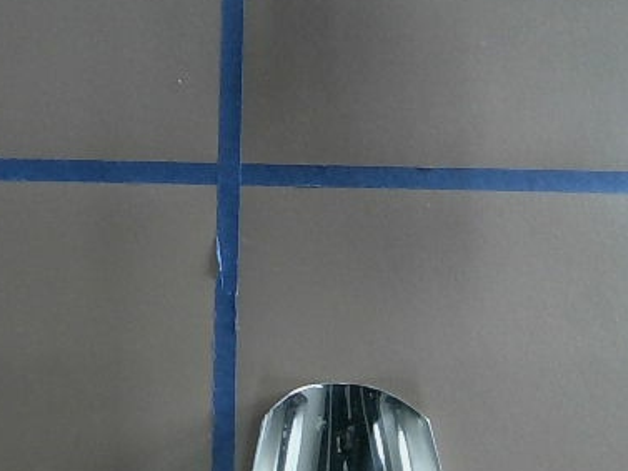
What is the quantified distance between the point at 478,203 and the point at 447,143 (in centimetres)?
3.1

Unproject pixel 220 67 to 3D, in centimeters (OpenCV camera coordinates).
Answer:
(-4.2, -7.5, 34.9)

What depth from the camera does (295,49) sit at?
353mm

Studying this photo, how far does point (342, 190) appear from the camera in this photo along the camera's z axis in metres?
0.347

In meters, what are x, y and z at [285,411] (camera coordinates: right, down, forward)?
(-0.012, 0.076, 0.326)

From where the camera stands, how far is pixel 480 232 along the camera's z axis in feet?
1.153

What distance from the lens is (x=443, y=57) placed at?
0.359 meters

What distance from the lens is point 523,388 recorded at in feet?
1.132

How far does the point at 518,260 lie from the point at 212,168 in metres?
0.143

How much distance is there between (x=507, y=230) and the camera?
353mm

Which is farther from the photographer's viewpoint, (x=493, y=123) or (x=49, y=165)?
(x=493, y=123)

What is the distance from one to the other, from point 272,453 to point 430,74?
0.601 ft

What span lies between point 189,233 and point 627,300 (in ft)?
0.653

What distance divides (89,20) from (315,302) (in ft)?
0.527

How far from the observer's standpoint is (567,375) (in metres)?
0.348

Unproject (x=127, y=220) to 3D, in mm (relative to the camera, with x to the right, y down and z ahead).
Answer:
(-82, -7, 336)

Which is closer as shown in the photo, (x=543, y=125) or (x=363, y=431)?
(x=363, y=431)

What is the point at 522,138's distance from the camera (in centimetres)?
35.8

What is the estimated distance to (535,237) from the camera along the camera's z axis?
35.4 cm

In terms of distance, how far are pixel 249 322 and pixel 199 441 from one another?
57 millimetres
